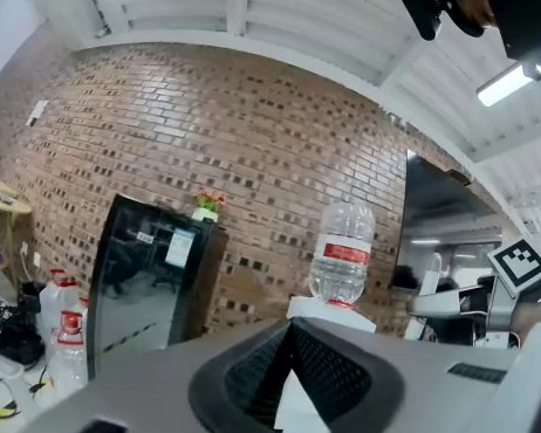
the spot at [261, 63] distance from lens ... 49 inches.
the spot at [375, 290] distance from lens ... 40 inches.
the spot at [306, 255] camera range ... 40 inches.
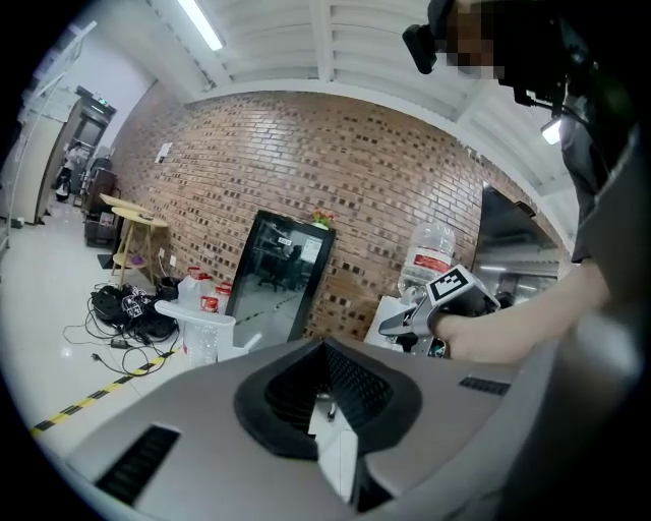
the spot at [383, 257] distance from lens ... 43 inches.
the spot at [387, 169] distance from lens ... 43 inches.
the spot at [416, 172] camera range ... 42 inches.
